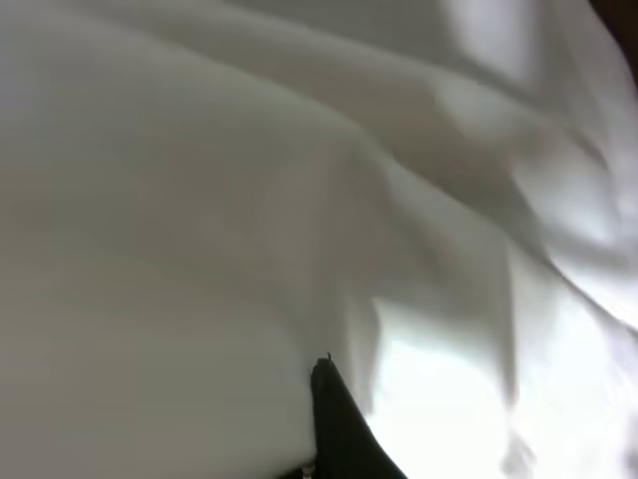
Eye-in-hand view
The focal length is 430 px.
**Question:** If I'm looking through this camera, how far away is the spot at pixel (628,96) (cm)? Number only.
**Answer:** 16.4

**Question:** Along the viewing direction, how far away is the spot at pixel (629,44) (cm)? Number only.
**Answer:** 15.6

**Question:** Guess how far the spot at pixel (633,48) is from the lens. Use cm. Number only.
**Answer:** 15.6

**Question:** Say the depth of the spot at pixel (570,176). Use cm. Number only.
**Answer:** 17.8

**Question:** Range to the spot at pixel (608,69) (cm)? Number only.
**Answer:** 16.2

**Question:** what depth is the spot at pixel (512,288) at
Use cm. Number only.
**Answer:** 18.4

